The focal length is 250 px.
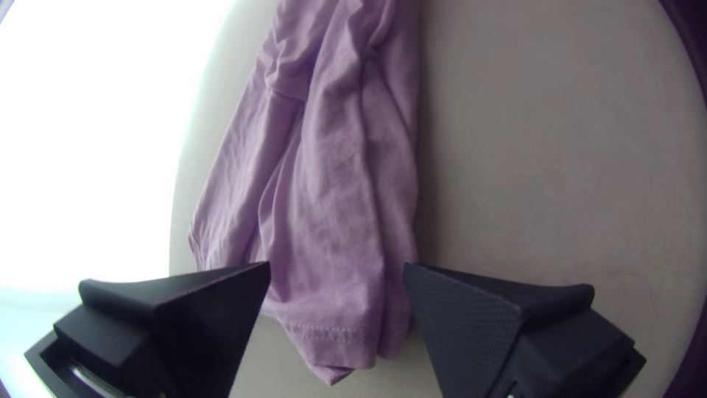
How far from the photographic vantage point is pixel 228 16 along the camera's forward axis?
0.35 meters

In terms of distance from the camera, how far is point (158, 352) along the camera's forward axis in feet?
0.12

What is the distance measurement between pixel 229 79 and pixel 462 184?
1.008 ft

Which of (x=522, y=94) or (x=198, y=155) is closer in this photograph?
(x=522, y=94)

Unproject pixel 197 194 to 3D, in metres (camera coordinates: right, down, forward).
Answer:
(-0.182, -0.013, 0.300)

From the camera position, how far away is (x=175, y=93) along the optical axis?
0.46m

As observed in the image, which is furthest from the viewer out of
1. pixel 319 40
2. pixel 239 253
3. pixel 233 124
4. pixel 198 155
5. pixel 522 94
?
pixel 198 155

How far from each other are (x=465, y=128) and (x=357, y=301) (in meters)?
0.11

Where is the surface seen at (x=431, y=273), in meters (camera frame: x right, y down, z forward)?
(0.034, 0.025, 0.085)

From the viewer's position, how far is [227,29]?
0.34 meters

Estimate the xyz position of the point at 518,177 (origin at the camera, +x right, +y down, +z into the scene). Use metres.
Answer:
(0.092, -0.013, 0.103)

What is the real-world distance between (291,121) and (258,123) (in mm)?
45

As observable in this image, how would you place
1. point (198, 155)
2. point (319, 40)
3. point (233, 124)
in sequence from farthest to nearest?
point (198, 155) > point (233, 124) > point (319, 40)

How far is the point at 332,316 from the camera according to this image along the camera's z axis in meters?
0.12

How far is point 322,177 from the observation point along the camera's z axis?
0.14 m

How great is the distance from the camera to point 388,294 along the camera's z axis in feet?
0.40

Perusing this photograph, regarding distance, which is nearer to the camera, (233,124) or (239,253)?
(239,253)

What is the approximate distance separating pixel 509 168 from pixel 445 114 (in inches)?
1.87

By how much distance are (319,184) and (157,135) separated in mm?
524

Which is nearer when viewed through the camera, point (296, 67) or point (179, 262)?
point (296, 67)

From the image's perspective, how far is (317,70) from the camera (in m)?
0.15

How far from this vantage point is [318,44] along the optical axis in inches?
6.53
